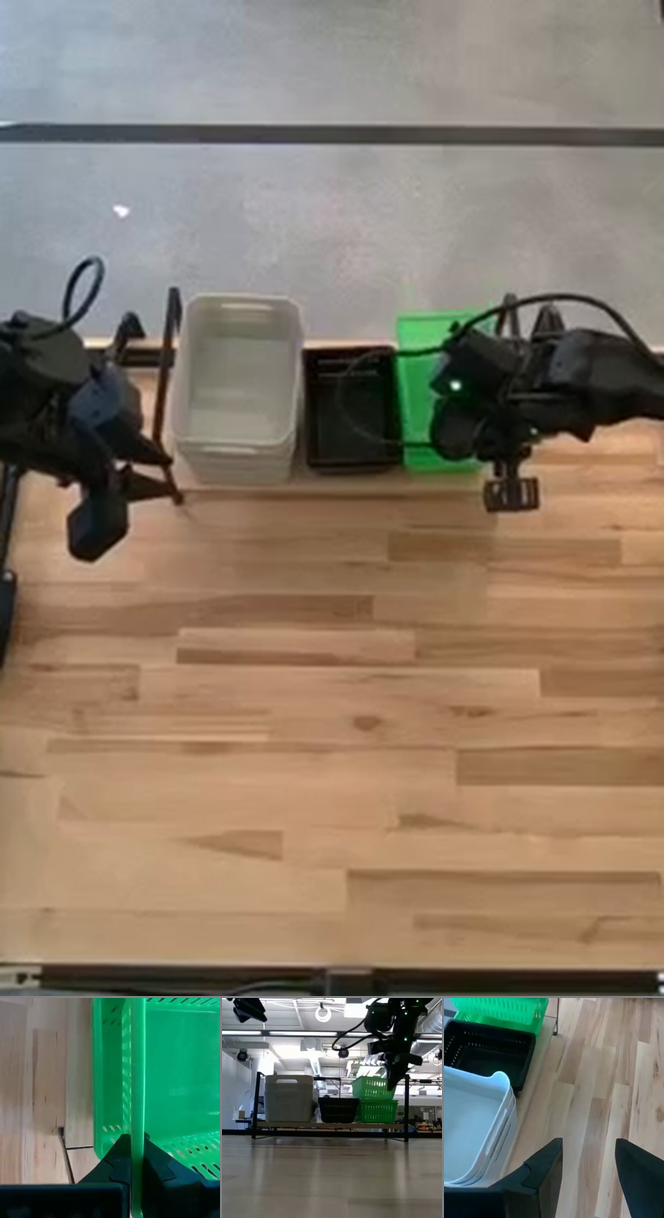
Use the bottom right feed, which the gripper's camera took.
### find the forward offset of the green basket at pixel (500, 1010) from the fingertips along the approach axis
Use a full sentence.
The along-axis distance from the fingertips to the green basket at pixel (500, 1010) works out to 350 mm.

### Along the tool's pointing axis, how far past the tip is the black baskets at pixel (485, 1051)? Use a full sentence.
The forward offset of the black baskets at pixel (485, 1051) from the gripper's fingertips along the approach axis is 363 mm.

### I need to line up with the green basket at pixel (500, 1010). How far sideways? Use a full sentence.
To line the gripper up with the green basket at pixel (500, 1010), it needs to move 158 mm to the left.

